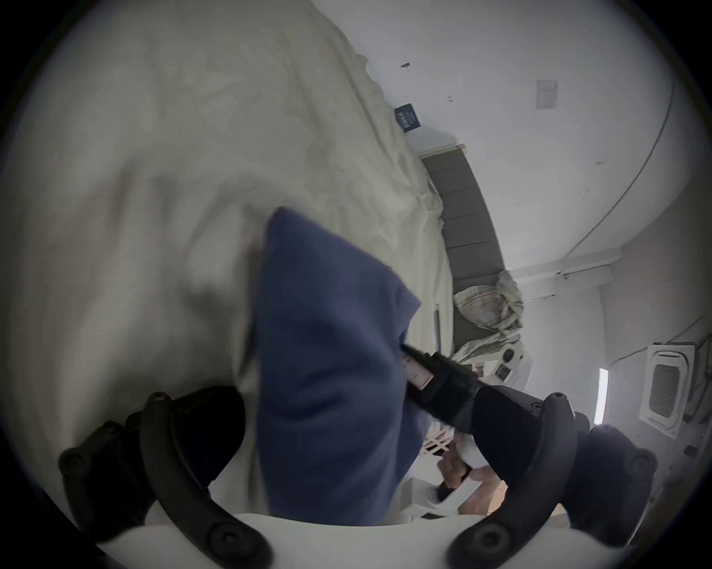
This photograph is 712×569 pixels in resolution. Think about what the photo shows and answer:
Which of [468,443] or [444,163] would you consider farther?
[444,163]

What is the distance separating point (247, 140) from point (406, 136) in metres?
1.277

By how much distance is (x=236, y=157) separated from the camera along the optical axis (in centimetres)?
8.5

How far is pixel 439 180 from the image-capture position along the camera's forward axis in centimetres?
99.7

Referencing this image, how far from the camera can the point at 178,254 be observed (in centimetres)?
6.1

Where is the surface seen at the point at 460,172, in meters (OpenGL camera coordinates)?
(0.565, 0.619, -0.959)

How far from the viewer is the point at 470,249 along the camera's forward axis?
866 mm

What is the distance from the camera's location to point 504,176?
50.76 inches

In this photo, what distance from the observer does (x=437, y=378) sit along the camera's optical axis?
16.2 centimetres

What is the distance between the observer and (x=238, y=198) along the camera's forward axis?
0.089 m

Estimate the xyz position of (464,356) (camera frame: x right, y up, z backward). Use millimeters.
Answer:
(433, -289, -747)

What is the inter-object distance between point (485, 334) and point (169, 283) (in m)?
0.924

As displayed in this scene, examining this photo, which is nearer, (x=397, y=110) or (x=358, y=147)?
(x=358, y=147)

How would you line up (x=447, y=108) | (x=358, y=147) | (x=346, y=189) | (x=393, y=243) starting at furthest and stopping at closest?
(x=447, y=108), (x=393, y=243), (x=358, y=147), (x=346, y=189)

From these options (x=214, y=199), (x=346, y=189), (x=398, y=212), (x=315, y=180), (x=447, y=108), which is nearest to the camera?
(x=214, y=199)

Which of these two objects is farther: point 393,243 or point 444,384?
point 393,243

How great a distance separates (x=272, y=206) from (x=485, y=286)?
90.1cm

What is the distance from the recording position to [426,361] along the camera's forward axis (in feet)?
0.569

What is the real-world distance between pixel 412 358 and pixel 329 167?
0.186 meters

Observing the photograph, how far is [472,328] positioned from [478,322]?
3.4cm

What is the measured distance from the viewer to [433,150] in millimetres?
1091

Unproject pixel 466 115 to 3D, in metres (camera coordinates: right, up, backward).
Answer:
(0.616, 0.955, -0.825)

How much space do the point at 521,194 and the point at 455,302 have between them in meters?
1.599
